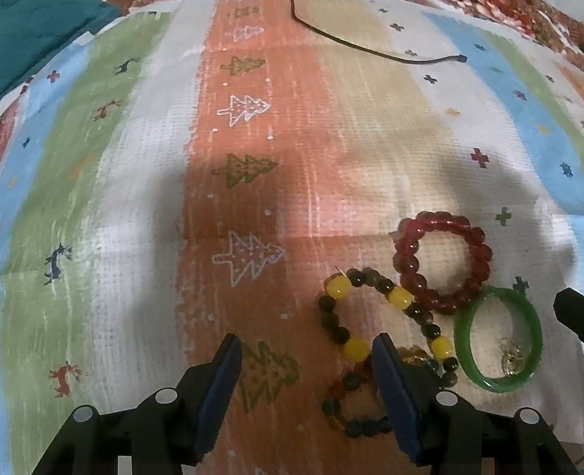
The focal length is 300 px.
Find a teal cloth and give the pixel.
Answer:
(16, 41)

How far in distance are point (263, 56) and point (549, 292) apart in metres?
0.33

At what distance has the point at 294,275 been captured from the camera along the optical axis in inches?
6.61

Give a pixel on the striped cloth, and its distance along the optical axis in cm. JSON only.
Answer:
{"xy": [349, 152], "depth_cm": 20.6}

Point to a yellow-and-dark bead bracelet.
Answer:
[340, 290]

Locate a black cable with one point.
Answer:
(354, 46)

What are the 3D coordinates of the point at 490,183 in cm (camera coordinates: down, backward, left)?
(-4.8, -19.8, -15.8)

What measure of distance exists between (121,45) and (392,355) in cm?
44.3

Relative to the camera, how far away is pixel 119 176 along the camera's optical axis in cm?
19.2

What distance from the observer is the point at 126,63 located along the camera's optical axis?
26.3cm

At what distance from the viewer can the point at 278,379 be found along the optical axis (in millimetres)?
142

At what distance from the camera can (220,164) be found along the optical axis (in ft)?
0.65

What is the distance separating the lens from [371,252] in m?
0.17

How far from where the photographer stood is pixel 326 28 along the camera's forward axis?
286mm

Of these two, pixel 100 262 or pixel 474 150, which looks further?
pixel 474 150

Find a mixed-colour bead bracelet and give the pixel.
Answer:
[349, 382]

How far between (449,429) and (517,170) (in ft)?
0.82

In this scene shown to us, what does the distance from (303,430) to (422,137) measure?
8.81 inches

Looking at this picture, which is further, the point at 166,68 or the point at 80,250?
the point at 166,68

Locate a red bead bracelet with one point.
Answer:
(408, 278)

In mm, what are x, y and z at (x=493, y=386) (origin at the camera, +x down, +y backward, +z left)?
(92, -139, -128)

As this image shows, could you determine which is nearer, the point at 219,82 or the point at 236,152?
the point at 236,152

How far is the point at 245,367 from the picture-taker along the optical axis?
0.14m
